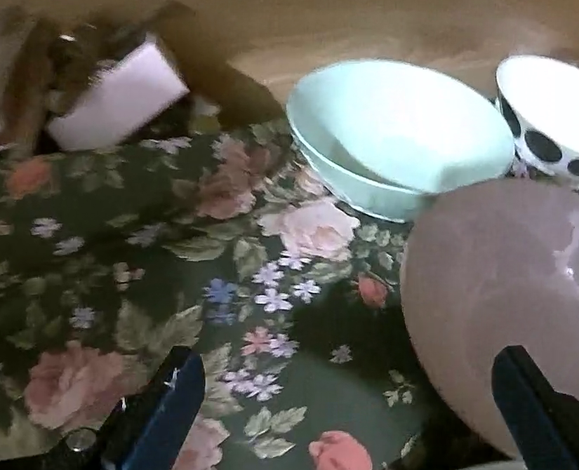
Query: Camera-to-floral cloth seen at x=82, y=276 range?
(A) 22.4 cm (B) 39.5 cm (C) 69.6 cm
Result: A
Query: The floral cloth seen at x=82, y=276 and the surface at x=20, y=169: distance?
(A) 1.9 cm (B) 8.8 cm (C) 3.1 cm (D) 5.2 cm
Result: B
Query: How far back from the lens is the surface at x=20, y=169?
(A) 156.1 cm (B) 15.2 cm (C) 33.1 cm (D) 71.9 cm
Result: B
Query: Depth reading at the surface at x=397, y=396?
(A) 11.1 cm (B) 18.7 cm (C) 4.0 cm (D) 6.7 cm
Result: B
